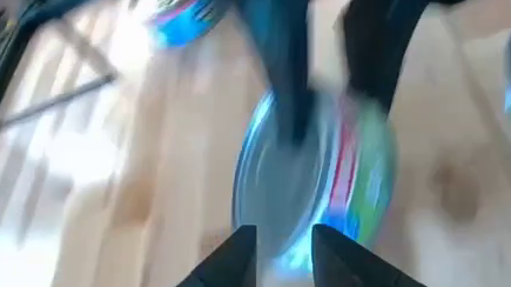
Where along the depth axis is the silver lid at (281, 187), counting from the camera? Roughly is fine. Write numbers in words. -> sixteen centimetres
